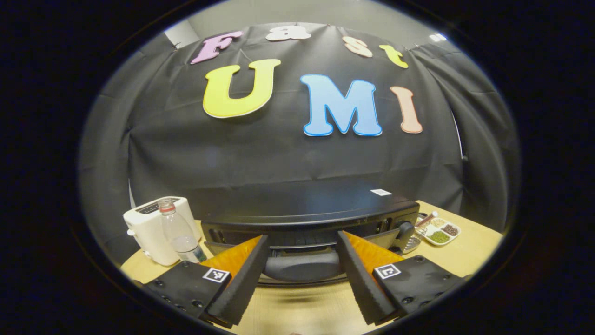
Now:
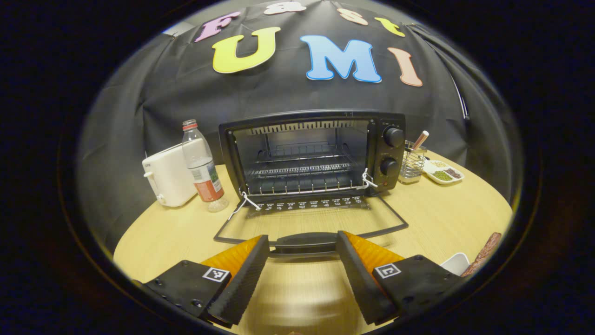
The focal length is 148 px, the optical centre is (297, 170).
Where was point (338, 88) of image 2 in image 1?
[337, 144]
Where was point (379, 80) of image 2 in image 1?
[380, 132]
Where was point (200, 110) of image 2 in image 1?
[186, 158]
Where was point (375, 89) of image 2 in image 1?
[374, 143]
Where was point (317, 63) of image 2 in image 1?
[316, 113]
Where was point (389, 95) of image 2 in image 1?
[389, 149]
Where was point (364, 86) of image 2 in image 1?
[364, 141]
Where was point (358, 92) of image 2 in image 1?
[356, 149]
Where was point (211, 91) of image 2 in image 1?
[199, 137]
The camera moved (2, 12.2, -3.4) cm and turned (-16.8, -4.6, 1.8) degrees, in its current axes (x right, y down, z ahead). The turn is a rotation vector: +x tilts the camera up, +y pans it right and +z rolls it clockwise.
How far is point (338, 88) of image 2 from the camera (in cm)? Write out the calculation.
Match in image 1: (337, 144)
Lens distortion: too large to triangulate
Depth by eye ≈ 51.4 cm
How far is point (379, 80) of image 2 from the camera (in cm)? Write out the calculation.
Match in image 1: (380, 132)
Lens distortion: too large to triangulate
Depth by eye ≈ 48.6 cm
